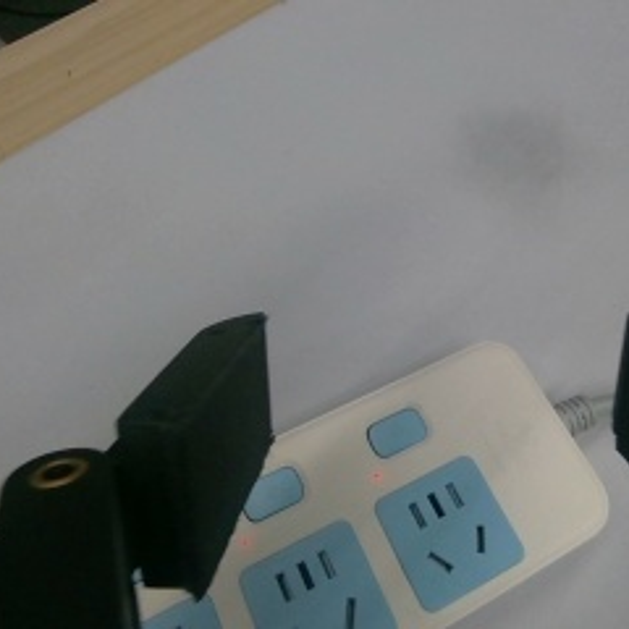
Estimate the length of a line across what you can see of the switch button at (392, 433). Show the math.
Real size ≈ 1.9 cm
Endpoints: (370, 445), (424, 418)
Apparent size = √((424 − 370)² + (445 − 418)²) = 60 px
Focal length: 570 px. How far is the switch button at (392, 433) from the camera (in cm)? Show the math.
Depth = focal length × real size / apparent size = 570 × 1.9 / 60 = 18.1 cm
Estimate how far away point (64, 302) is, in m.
0.225
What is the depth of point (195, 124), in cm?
26.9
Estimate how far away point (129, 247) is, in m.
0.237
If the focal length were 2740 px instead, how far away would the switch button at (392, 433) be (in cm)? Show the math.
Depth = focal length × real size / apparent size = 2740 × 1.9 / 60 = 86.8 cm
